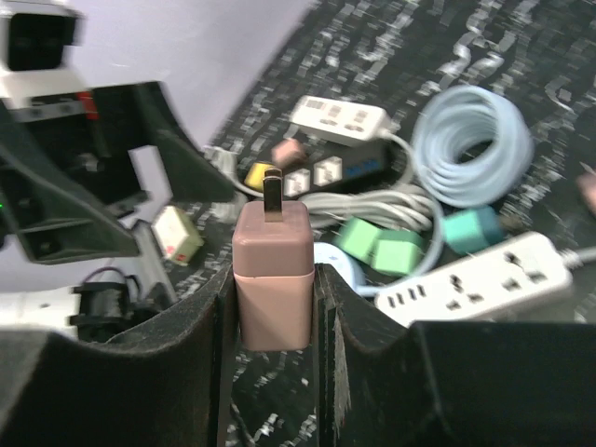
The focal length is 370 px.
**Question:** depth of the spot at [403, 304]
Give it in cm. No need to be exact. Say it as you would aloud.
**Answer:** thirty-five centimetres

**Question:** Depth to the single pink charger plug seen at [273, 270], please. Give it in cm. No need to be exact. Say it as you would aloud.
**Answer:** twelve centimetres

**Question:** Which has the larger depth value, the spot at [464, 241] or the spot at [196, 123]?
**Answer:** the spot at [196, 123]

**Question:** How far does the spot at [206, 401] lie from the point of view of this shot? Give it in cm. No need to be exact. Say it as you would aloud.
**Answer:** nine centimetres

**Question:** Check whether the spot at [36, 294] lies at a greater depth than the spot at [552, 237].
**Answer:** yep

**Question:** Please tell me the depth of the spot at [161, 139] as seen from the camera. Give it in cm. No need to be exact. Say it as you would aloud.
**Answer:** twenty-nine centimetres

